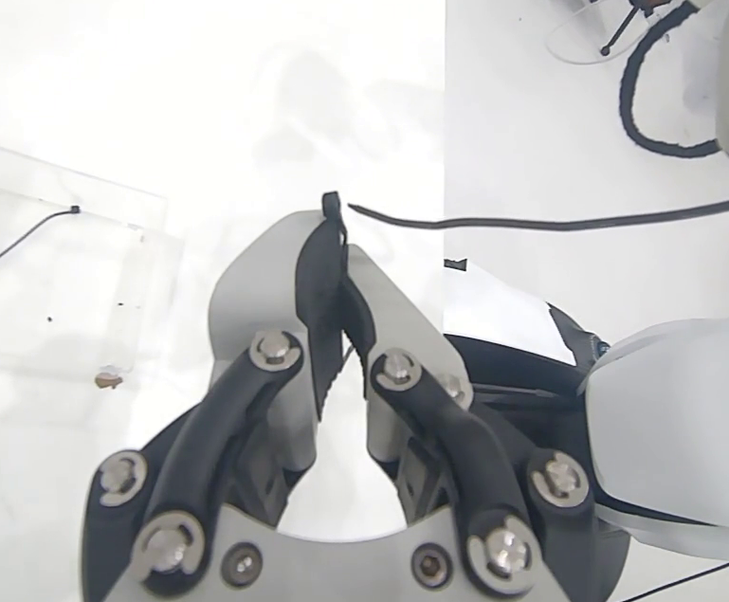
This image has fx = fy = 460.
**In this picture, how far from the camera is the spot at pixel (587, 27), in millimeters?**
The depth is 2399 mm.

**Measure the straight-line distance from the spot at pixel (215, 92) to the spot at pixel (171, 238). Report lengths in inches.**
About 4.7 in, straight-line.

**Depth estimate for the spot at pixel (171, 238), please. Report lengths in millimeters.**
The spot at pixel (171, 238) sits about 268 mm away.

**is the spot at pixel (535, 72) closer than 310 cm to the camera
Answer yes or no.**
Yes

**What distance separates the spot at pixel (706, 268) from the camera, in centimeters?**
242.9 cm or so.

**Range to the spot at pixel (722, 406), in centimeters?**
About 40.7 cm.

